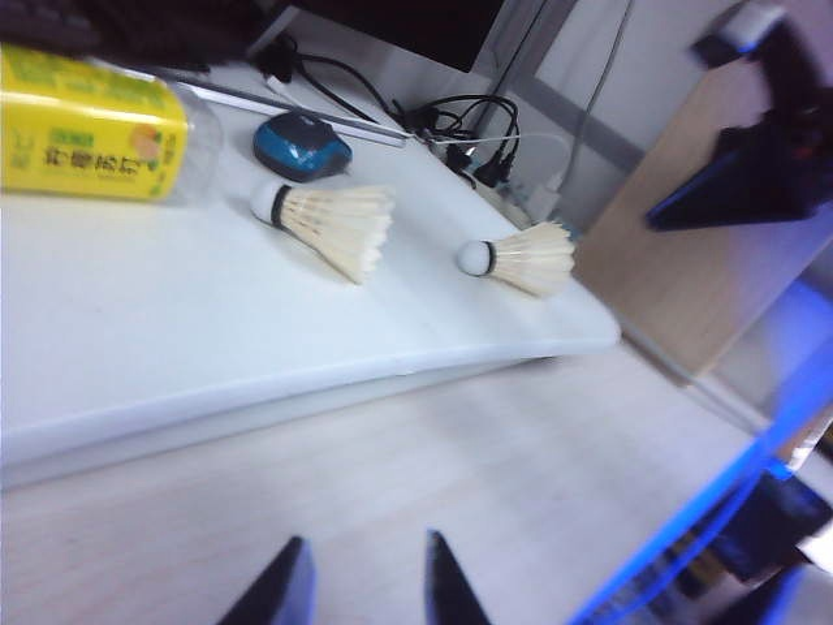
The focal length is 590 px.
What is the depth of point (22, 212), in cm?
27.1
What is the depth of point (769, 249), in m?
0.607
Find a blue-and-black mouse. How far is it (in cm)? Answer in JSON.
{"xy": [300, 146], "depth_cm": 43.0}
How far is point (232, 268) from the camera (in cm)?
31.7
